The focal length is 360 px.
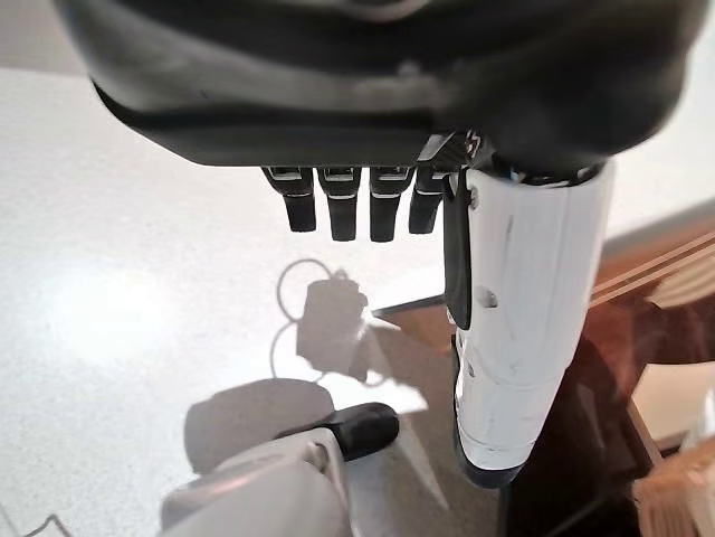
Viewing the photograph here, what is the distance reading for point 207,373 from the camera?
20.70 inches

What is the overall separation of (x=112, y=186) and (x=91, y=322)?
0.226 metres

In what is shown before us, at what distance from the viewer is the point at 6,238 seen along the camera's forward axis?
0.553 meters

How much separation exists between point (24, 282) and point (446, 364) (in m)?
0.651

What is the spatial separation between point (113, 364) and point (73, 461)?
0.128 metres

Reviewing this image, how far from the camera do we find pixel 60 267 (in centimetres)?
54.9

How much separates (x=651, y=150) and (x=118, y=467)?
1.064m

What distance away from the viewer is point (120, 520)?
1.524 feet

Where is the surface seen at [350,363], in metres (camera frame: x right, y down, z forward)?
(-0.027, 0.153, 0.555)

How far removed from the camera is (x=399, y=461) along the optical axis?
0.525 m

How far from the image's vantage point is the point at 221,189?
0.619 m

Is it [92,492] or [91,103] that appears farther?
[91,103]

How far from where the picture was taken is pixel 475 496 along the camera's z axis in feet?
1.725

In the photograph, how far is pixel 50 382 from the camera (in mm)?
502

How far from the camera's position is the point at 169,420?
0.503 meters

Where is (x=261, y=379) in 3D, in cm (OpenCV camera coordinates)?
(-15.5, 17.1, 53.2)

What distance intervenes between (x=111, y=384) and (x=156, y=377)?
2.40 inches

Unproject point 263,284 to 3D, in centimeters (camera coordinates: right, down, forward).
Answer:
(-16.6, 3.4, 57.4)

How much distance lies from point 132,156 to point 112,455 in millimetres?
467
